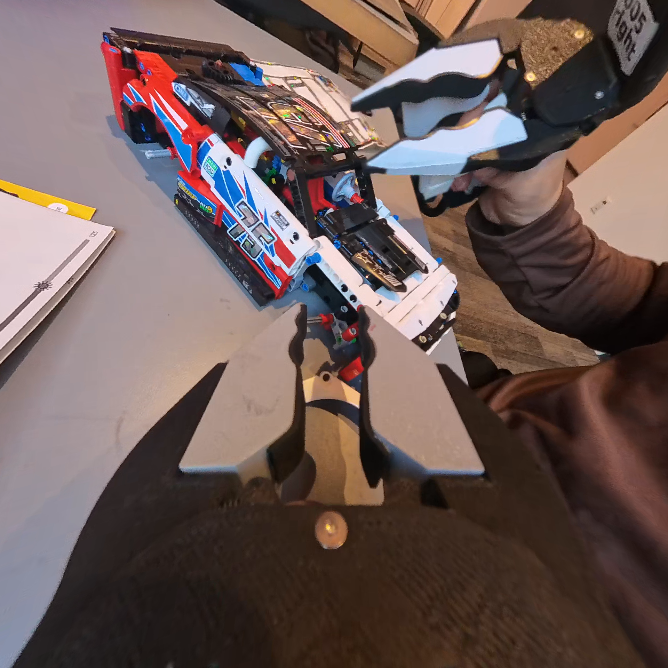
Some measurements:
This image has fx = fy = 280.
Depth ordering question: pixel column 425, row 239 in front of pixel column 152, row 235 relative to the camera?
no
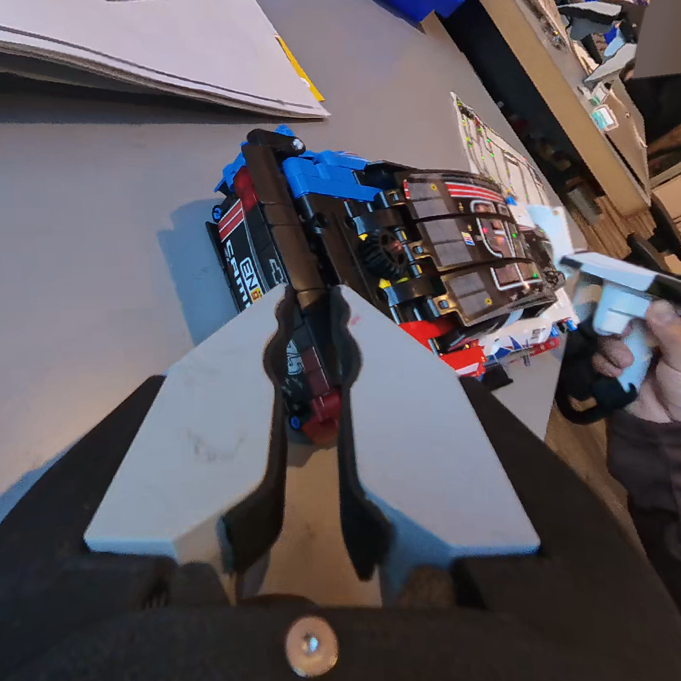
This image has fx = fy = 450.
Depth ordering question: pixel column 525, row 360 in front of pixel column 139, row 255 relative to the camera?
no
